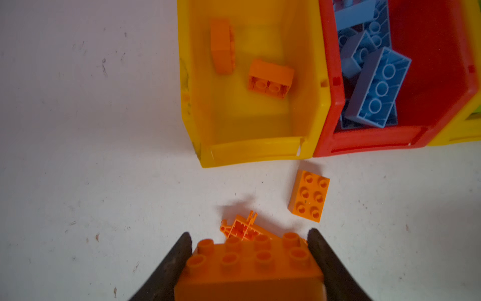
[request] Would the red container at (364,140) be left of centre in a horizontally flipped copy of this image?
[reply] yes
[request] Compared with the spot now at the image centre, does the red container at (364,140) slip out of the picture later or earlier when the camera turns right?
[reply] later
